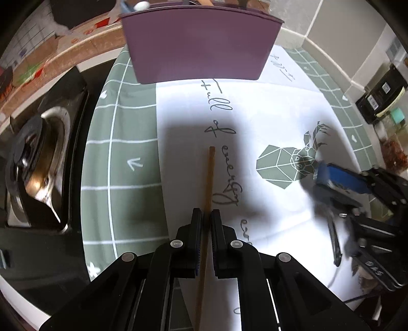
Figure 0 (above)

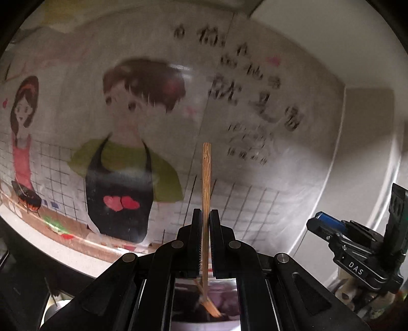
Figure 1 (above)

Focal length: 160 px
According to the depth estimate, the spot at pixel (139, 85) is 0.238 m from the camera.
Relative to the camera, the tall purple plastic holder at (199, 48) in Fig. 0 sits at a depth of 0.140 m.
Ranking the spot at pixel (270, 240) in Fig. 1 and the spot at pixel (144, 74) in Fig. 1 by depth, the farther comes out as the spot at pixel (270, 240) in Fig. 1.
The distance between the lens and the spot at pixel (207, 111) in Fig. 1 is 0.272 m.
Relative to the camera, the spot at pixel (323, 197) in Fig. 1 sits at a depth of 0.374 m.
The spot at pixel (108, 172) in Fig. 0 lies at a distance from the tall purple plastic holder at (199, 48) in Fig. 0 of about 0.166 m.
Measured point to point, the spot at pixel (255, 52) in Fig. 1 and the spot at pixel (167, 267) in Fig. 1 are 0.365 m apart.
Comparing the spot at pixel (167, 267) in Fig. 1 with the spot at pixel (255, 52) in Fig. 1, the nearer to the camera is the spot at pixel (167, 267) in Fig. 1.
